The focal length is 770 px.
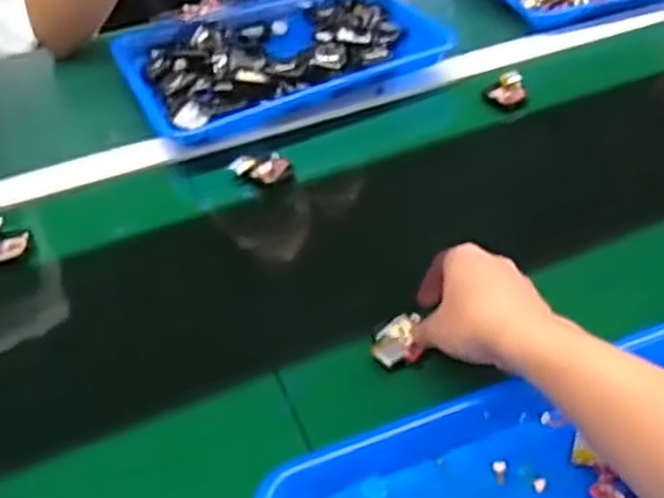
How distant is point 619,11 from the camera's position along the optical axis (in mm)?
872

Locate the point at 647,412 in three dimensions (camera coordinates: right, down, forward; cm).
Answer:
(15.4, 8.0, 36.6)

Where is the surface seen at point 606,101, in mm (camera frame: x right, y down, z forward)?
(574, -309, 1545)

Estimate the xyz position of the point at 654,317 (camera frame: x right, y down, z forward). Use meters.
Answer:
(0.725, 0.155, 1.677)

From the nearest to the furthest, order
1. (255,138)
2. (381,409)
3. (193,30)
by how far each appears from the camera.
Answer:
(381,409), (255,138), (193,30)

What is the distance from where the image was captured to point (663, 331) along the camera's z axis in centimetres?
51.3

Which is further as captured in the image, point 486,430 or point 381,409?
point 381,409

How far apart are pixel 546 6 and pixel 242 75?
375mm

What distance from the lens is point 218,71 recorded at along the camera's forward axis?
799 millimetres

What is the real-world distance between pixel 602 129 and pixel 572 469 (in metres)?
1.26

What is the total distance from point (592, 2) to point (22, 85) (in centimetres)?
67.4

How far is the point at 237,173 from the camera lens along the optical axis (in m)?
0.72

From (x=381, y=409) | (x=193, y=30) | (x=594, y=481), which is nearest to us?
(x=594, y=481)

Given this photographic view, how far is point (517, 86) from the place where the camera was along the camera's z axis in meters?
0.78

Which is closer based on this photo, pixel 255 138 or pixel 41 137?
pixel 255 138

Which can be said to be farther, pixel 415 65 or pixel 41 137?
pixel 41 137

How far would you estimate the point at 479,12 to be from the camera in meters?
0.99

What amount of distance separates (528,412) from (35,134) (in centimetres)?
65.5

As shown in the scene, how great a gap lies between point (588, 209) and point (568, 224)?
0.06 metres

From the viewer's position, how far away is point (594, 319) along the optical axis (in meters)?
1.75

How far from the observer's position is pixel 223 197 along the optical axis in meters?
0.72

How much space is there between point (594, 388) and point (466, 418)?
0.12 metres

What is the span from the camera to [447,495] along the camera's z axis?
461mm
